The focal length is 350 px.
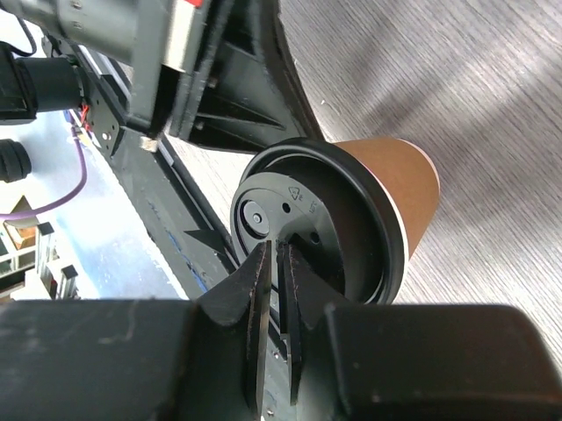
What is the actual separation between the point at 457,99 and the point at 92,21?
0.573 feet

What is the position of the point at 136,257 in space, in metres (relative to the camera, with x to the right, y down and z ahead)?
(-0.220, 0.071, 0.518)

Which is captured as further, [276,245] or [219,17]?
[276,245]

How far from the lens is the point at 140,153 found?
1.351ft

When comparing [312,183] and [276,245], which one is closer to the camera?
[312,183]

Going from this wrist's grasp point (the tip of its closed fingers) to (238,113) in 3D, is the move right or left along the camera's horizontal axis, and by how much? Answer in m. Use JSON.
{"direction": "left", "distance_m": 0.020}

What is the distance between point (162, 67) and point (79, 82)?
0.367 m

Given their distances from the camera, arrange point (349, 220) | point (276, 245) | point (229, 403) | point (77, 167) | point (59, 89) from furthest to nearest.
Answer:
point (77, 167)
point (59, 89)
point (276, 245)
point (349, 220)
point (229, 403)

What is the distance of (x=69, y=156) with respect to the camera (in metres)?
0.569

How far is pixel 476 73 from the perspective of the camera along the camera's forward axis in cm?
17.3

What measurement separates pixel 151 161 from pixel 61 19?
279mm

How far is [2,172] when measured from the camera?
684 millimetres

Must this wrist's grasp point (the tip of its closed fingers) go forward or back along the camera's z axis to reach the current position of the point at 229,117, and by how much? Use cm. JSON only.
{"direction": "forward", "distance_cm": 2.4}

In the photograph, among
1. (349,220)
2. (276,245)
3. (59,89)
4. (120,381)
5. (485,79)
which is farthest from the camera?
(59,89)

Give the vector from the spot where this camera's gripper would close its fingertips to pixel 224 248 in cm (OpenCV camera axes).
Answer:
(-6.2, 2.5, 23.5)

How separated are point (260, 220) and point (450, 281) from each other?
141 millimetres

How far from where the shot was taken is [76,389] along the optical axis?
30mm

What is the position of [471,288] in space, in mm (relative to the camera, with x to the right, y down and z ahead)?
(117, 48, 210)

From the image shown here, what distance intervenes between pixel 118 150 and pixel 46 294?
0.666 metres

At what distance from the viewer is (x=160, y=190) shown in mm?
410

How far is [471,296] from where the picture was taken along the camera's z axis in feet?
0.695

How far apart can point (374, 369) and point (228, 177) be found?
30.3cm

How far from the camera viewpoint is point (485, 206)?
190 mm

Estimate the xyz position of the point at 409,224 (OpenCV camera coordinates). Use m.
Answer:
(0.053, 0.006, 0.142)

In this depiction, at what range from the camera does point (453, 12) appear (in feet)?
0.560

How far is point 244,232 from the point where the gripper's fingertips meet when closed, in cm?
2.0
